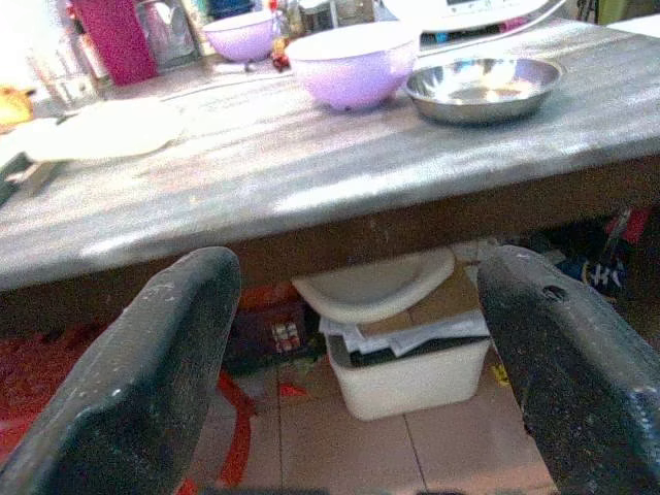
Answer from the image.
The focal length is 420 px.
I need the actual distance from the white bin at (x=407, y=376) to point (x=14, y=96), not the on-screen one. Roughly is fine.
80 cm
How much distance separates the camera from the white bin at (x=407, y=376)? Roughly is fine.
85 cm
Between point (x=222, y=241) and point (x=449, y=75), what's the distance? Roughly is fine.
29 cm
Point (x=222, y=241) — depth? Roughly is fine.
30 cm
